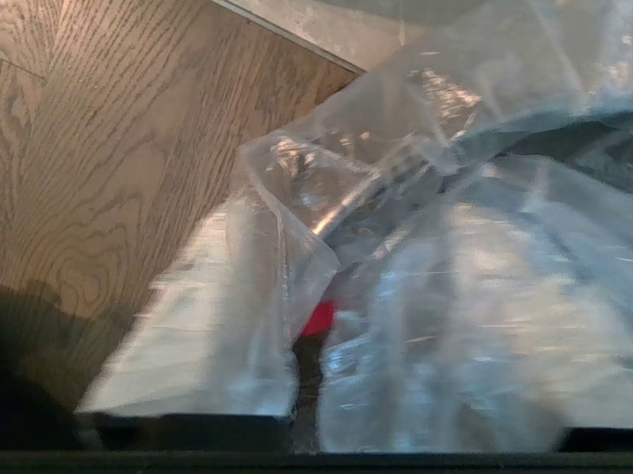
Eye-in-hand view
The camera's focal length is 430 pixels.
Seen from the camera, point (x=67, y=341) lies at a depth of 19.4 in.
The z-distance from the camera to point (x=296, y=95) is 15.7 in.
The camera sees point (x=64, y=319) at a depth of 19.1 in.
Point (x=64, y=319) lies at a distance from point (x=67, y=341) of about 1.1 in.
Point (x=20, y=311) is at a depth of 19.0 in.
Point (x=60, y=70) lies at roughly 15.6 in from the camera.
